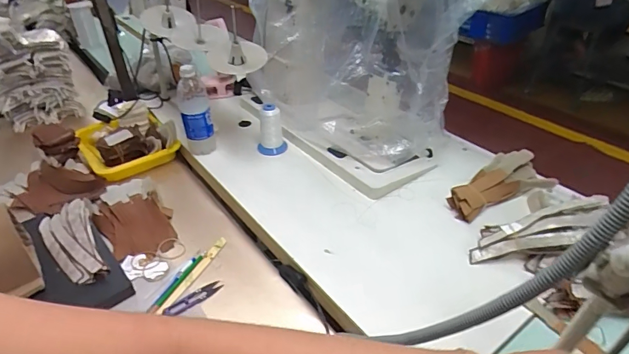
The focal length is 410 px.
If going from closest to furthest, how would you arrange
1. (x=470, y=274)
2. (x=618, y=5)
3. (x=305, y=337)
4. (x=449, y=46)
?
(x=305, y=337)
(x=470, y=274)
(x=449, y=46)
(x=618, y=5)

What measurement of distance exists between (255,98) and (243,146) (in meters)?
0.164

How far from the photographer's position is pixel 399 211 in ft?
2.541

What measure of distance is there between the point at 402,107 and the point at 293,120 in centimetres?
28.5

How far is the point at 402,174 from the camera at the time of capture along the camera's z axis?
86.7 cm

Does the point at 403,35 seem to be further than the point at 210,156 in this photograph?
No

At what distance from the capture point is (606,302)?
341 millimetres

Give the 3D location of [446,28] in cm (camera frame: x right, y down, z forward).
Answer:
(24.9, -28.0, 77.4)

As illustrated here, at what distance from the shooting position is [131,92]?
3.684 ft

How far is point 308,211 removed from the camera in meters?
0.870

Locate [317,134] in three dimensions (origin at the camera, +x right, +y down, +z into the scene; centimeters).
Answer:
(0.7, -9.7, 93.8)

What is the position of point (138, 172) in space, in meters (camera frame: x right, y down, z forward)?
(-0.391, -0.010, 0.913)

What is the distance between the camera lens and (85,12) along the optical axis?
1.496 m

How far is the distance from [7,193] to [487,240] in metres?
0.970

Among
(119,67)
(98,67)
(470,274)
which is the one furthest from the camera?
(98,67)

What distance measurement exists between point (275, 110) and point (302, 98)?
158 mm

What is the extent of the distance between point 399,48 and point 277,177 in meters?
0.388

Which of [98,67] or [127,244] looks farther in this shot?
[98,67]

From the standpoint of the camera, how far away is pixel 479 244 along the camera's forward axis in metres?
0.684

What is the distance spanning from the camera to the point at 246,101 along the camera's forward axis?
113.9 centimetres

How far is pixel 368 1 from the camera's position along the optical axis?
2.741ft

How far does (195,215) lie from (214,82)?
0.475 meters

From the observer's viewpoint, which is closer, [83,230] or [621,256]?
[621,256]
